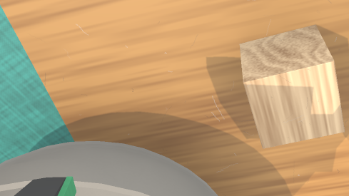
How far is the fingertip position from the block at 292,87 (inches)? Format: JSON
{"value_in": 2.9}

